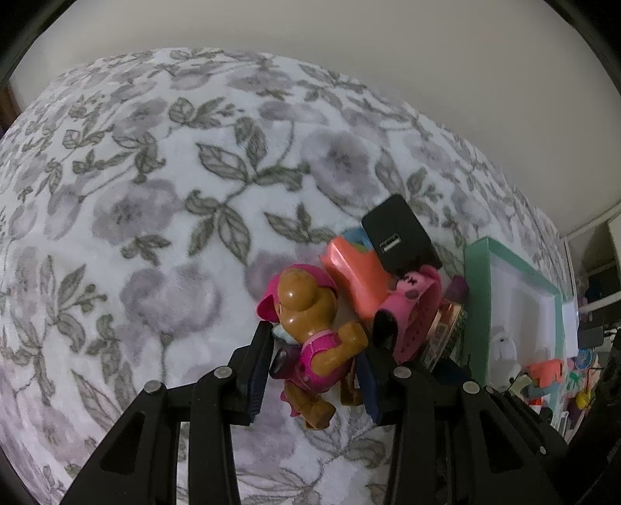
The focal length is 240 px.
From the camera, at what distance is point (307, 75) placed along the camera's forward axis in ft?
0.751

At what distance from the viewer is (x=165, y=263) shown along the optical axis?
130mm

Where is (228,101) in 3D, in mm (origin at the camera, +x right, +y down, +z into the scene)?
(-80, -163, 185)

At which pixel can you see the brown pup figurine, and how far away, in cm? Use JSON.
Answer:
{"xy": [311, 330], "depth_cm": 10.0}

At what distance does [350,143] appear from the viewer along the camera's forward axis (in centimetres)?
18.9

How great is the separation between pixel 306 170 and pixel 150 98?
0.672 ft

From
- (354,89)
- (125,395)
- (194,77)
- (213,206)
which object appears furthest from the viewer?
(354,89)

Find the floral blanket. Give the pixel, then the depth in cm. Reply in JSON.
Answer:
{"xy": [148, 202], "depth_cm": 13.8}

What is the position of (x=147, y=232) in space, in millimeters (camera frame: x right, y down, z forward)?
(-108, -23, 132)

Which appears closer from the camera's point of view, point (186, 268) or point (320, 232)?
point (186, 268)

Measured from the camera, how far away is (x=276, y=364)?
0.348ft

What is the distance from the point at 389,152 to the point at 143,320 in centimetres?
23.4

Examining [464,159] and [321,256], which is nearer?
[321,256]

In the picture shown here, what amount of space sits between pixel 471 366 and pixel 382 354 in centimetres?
11.5

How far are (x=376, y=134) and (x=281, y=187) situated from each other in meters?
0.130

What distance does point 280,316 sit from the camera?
0.104 meters

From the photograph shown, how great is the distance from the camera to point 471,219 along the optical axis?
0.213 m

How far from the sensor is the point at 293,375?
0.335 ft

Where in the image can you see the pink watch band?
(411, 311)

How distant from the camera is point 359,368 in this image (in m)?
0.094
